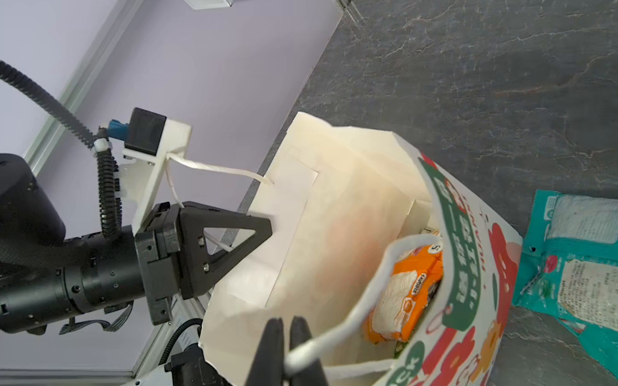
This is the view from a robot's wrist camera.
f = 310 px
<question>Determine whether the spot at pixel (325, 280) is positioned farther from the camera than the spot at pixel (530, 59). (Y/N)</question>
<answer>N</answer>
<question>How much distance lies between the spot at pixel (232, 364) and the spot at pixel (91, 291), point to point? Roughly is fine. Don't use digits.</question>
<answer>one hundred twenty-three millimetres</answer>
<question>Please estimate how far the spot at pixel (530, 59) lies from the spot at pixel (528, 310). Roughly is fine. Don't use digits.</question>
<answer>three hundred eight millimetres</answer>
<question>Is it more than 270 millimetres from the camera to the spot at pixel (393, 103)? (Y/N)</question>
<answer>Y</answer>
